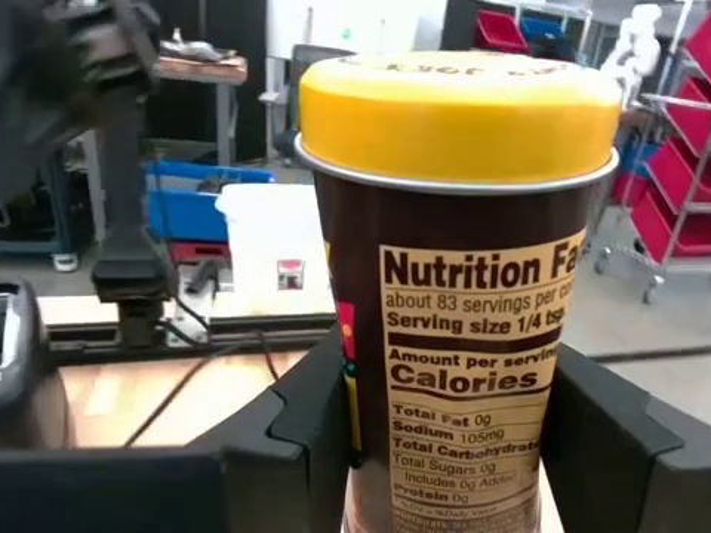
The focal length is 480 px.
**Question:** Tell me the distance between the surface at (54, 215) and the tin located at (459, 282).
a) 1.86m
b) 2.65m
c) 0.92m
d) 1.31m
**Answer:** b

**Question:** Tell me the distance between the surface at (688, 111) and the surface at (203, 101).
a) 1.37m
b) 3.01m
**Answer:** b

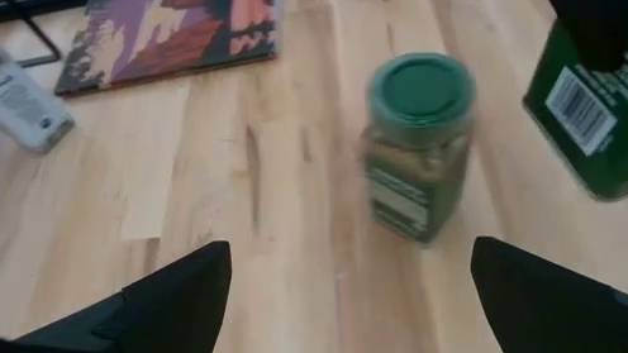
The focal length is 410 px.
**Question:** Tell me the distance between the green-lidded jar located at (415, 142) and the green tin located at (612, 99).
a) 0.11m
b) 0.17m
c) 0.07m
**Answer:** c

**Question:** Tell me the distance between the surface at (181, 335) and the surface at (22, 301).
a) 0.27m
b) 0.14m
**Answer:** a

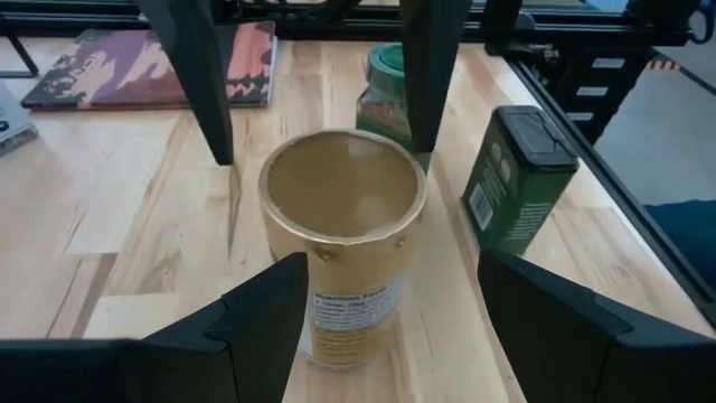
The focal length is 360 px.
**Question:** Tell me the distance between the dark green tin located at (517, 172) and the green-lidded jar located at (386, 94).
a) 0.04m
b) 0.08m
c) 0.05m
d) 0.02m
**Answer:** b

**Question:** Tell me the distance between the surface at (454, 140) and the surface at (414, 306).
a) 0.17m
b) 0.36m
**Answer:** a

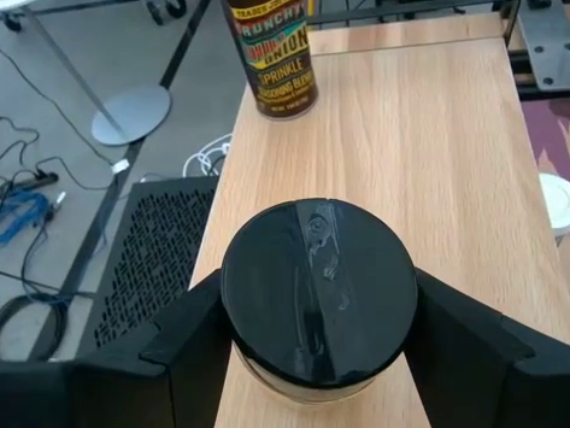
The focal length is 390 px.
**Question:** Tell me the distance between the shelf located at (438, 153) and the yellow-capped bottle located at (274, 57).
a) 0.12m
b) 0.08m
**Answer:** a

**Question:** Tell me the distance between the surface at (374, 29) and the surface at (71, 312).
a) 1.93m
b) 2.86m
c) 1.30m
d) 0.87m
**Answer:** c

